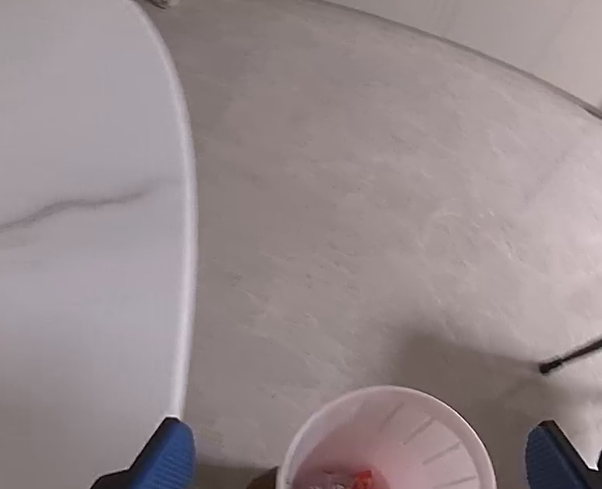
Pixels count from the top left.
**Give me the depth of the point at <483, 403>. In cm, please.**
106.1 centimeters.

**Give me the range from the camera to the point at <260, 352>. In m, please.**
1.059 meters.

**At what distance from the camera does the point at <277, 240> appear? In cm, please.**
121.9 centimeters.

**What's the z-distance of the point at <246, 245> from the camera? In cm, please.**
120.1 centimeters.

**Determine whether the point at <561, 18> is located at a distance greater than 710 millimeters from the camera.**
Yes.

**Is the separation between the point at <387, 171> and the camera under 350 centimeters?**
Yes.

